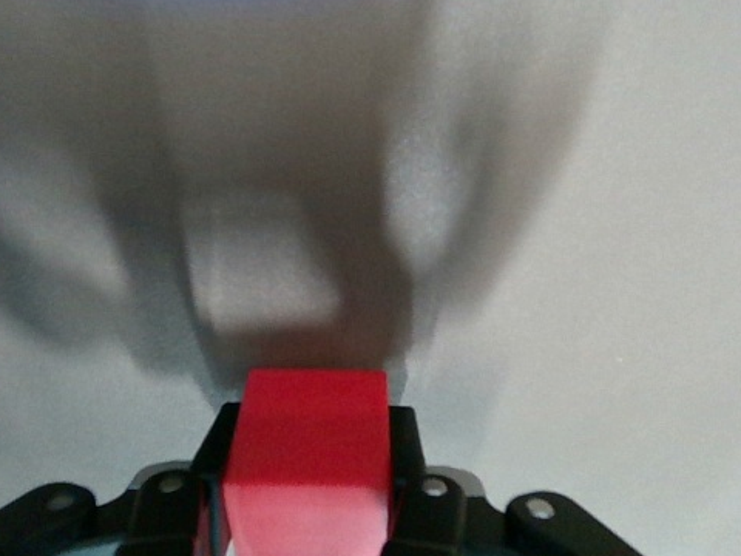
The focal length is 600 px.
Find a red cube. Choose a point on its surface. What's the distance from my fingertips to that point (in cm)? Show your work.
Where the fingertips would meet: at (317, 466), depth ≈ 16.4 cm
Red cube: at (309, 473), depth ≈ 11.6 cm
Ahead = object depth - fingertip depth = 11.6 - 16.4 = -4.8 cm
Right of the fingertips ≈ 0.1 cm
Down from the fingertips ≈ -1.7 cm
Total distance = √(ahead² + right² + down²) = √((-4.8)² + 0.1² + (-1.7)²) = 5.1 cm
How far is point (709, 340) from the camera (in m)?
0.155
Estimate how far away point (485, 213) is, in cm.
12.4
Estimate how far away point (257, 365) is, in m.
0.148
